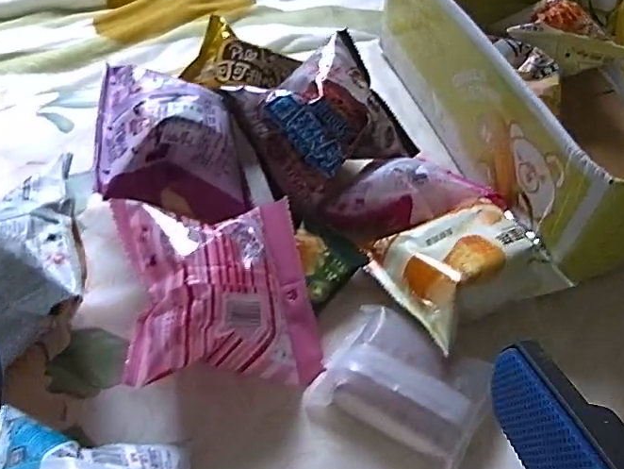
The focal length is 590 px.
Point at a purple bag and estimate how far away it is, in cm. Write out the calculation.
Position in the image: (169, 148)
Edge pixels: (96, 125), (241, 162)
Size in pixels = √((241 - 96)² + (162 - 125)²) = 150 px
Real size ≈ 10.7 cm
Depth = focal length · real size / size in pixels = 590 · 10.7 / 150 = 42.1 cm
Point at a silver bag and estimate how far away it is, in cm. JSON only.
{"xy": [16, 266], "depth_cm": 31.5}
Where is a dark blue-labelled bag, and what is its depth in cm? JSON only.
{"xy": [318, 125], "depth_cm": 41.1}
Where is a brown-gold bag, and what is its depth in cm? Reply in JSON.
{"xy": [238, 63], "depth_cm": 47.8}
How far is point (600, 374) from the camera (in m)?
0.336
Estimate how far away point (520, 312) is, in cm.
37.8
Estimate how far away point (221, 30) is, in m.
0.503
